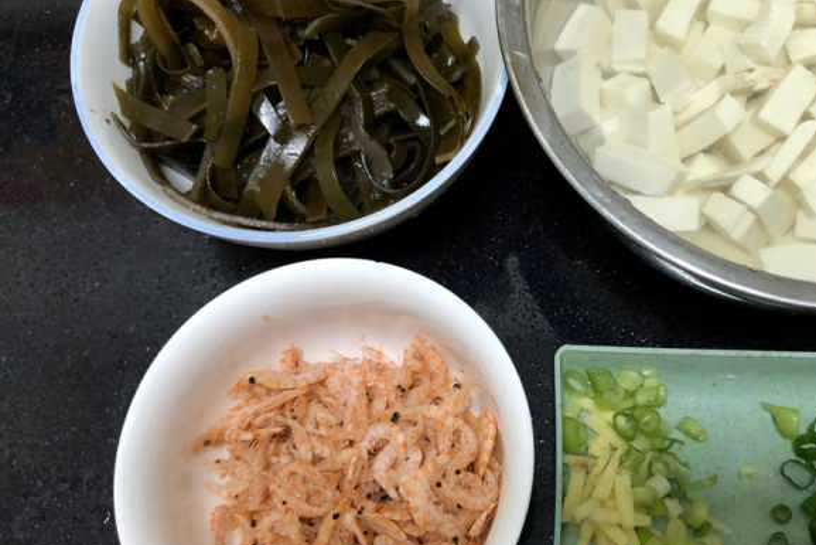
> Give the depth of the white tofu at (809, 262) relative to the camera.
12.6 in
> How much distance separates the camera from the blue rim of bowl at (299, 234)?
12.4 in
